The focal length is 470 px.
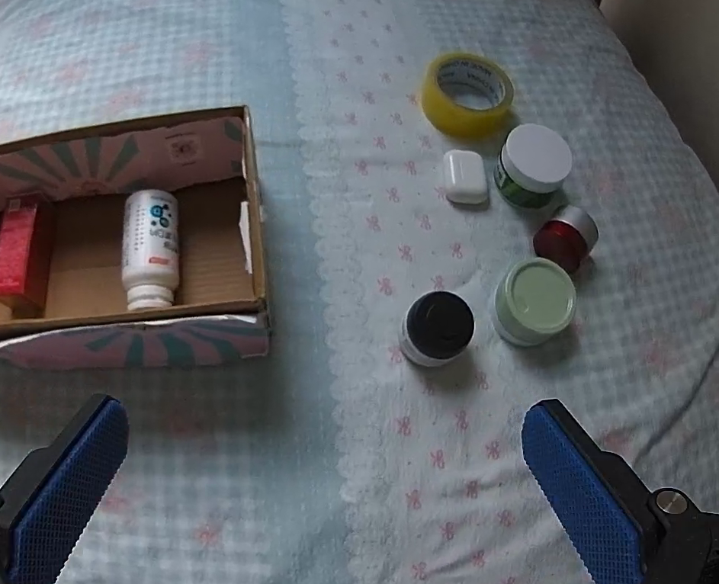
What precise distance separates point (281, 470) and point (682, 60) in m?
0.876

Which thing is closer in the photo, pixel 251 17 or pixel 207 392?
pixel 207 392

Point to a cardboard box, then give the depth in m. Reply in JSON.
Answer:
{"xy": [250, 204], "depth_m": 0.320}

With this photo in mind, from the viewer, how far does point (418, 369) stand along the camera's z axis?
385 mm

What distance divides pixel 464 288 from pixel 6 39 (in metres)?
0.734

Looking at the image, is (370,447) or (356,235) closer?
(370,447)

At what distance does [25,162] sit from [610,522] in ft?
1.527

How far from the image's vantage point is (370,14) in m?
0.527

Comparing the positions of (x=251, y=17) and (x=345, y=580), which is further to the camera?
(x=251, y=17)

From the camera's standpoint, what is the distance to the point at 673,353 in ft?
1.307

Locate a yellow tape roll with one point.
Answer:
[469,94]

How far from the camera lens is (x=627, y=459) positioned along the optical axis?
1.153 feet

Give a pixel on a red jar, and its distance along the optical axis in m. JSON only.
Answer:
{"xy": [564, 236], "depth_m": 0.393}

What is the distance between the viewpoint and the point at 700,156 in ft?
2.060

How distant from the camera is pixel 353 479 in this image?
0.348 metres

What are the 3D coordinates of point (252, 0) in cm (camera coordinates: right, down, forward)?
(-13.6, -38.5, 52.3)

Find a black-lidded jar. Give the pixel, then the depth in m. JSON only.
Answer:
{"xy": [438, 327], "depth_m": 0.358}

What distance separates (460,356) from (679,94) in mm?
682

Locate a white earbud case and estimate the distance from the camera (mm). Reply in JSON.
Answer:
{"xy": [464, 176], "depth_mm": 436}

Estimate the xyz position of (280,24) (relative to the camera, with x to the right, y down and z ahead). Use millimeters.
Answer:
(-94, -330, 509)

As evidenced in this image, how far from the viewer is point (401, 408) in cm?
37.0

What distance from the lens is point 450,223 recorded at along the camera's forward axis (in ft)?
1.431

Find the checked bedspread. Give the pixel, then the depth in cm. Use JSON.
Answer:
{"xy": [250, 525], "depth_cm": 32.4}
